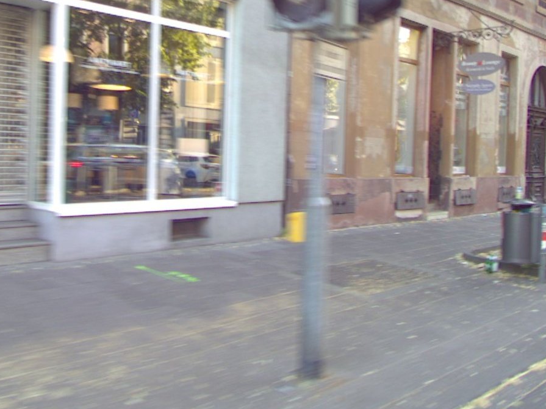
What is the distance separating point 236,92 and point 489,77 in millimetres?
6530

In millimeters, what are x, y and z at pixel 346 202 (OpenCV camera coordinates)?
(1201, -38, 10825)

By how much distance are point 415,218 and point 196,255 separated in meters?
6.48

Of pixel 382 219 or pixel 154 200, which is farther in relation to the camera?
pixel 382 219

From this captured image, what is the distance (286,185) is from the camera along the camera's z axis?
9.39 m

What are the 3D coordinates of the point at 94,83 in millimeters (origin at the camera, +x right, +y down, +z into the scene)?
(-2394, -1568, 7838)

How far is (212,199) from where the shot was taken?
324 inches

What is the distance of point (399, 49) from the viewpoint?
11808 mm

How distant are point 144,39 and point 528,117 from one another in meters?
10.8

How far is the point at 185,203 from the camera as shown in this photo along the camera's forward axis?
7.68 metres

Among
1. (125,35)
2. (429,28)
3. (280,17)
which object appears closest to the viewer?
(280,17)

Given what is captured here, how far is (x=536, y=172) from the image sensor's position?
18.5m

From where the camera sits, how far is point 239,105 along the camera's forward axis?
8.40 m

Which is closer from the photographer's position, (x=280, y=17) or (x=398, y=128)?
(x=280, y=17)

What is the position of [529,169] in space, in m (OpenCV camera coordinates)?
(6.84, -0.98, 18.27)

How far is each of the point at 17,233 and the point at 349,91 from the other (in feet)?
21.8

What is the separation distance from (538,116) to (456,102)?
574 cm

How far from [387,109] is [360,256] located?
428cm

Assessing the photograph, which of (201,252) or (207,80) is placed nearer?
(201,252)

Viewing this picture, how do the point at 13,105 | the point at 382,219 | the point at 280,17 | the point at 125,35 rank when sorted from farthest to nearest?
the point at 382,219 → the point at 125,35 → the point at 13,105 → the point at 280,17

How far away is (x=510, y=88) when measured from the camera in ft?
55.2

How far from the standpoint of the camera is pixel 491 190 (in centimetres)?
1549

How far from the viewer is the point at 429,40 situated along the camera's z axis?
12.8 m
